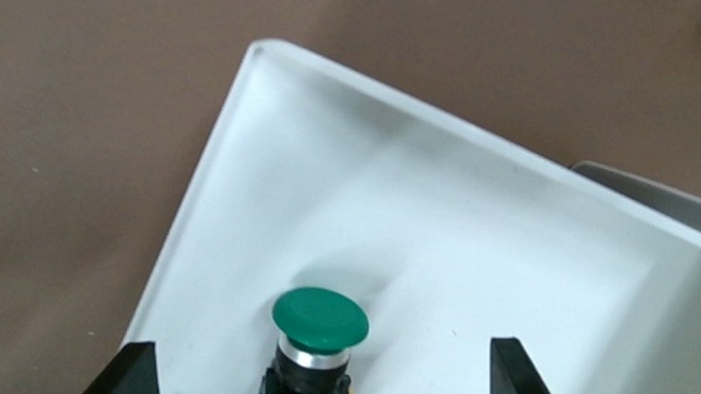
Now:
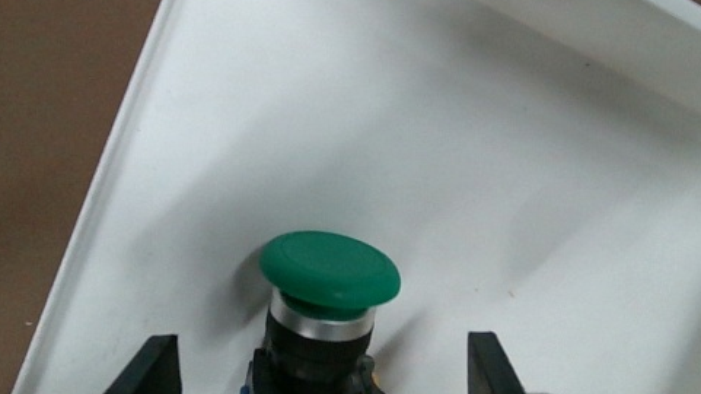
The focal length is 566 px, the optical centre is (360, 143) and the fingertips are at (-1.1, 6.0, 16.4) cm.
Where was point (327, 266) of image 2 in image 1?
[318, 318]
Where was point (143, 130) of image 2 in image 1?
[196, 218]
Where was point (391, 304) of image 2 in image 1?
[362, 343]
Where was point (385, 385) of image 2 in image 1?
out of view
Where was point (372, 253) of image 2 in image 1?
[351, 307]
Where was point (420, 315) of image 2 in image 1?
[388, 346]
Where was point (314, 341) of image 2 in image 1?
[307, 368]
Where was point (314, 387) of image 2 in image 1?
out of view
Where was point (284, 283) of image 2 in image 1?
[288, 329]
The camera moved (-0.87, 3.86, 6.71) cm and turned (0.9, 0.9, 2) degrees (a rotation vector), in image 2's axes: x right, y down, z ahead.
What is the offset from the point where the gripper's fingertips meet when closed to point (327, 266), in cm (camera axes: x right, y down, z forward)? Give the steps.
Match in image 1: (318, 318)
Lens distortion: small
Without the rotation = (318, 318) rotated by (-0.9, -0.9, -2) degrees = (315, 330)
Parallax in y = 330 - 266 = 64 px
Pixels from centre = 330 - 143 = 187 px
Depth = (focal length * move down - pixels from centre * move ahead) / parallax = (566 * 3.86 - 187 * 6.71) / 64 = (2184.76 - 1254.77) / 64 = 929.99 / 64 = 14.5 cm
Right of the camera = (x - centre x) * depth / focal length = (327 - 360) * 14.5 / 566 = -0.8 cm
Down from the camera = (y - centre y) * depth / focal length = (266 - 143) * 14.5 / 566 = 3.2 cm
Offset = (right, down, depth) - fingertips = (-0.8, 3.2, 14.5) - (-1.1, 6.0, 16.4) = (0.3, -2.8, -1.9) cm
If I closed now, would that point be between the fingertips? no
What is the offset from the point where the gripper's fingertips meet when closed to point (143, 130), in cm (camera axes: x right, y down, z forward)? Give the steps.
Match in image 1: (196, 218)
Lens distortion: small
Without the rotation = (196, 218) rotated by (-0.9, -0.9, -2) degrees = (189, 233)
Parallax in y = 233 - 130 = 103 px
Pixels from centre = 233 - 143 = 90 px
Depth = (focal length * move down - pixels from centre * move ahead) / parallax = (566 * 3.86 - 90 * 6.71) / 103 = (2184.76 - 603.9) / 103 = 1580.86 / 103 = 15.3 cm
Right of the camera = (x - centre x) * depth / focal length = (143 - 360) * 15.3 / 566 = -5.9 cm
Down from the camera = (y - centre y) * depth / focal length = (130 - 143) * 15.3 / 566 = -0.4 cm
Offset = (right, down, depth) - fingertips = (-5.9, -0.4, 15.3) - (-1.1, 6.0, 16.4) = (-4.8, -6.4, -1.1) cm
If I closed now, would that point be between the fingertips? no
